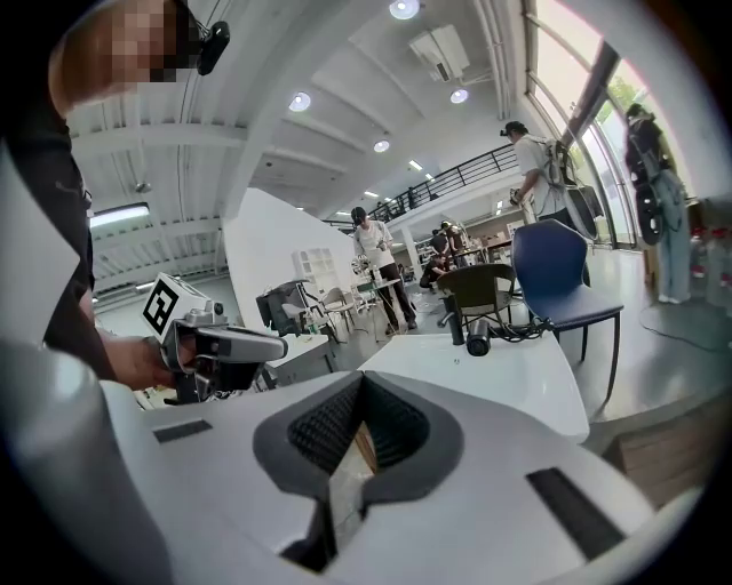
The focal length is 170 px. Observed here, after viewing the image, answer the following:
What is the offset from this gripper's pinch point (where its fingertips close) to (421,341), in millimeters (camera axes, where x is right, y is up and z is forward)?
(227, -165, 555)

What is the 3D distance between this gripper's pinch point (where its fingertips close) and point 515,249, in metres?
1.065

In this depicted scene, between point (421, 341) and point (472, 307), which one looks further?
point (472, 307)

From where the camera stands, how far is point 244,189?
1.783m

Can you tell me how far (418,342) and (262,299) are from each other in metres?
2.561

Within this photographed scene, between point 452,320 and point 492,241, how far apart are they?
201.3cm

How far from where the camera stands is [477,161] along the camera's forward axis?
431.3 cm

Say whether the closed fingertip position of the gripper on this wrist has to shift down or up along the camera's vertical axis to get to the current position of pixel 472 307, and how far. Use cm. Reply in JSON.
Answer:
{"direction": "down", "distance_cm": 7.9}

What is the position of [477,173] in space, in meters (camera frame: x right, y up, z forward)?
(3.649, 3.780, 4.494)

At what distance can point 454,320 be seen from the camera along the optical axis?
52.9cm

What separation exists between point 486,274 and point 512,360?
63.8 cm

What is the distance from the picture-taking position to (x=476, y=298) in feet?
3.127

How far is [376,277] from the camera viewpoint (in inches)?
68.49

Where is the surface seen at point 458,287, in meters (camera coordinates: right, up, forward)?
(0.563, 0.000, 0.992)

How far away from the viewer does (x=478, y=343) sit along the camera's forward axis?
0.421 m

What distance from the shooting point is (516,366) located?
0.329 meters

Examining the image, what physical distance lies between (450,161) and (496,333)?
266.55 inches

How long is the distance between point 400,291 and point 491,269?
1.448m

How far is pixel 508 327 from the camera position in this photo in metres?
0.412

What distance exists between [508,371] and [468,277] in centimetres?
69.3

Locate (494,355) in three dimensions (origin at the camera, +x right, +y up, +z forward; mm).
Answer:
(365, -197, 408)

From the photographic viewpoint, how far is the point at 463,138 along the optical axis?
163.13 inches
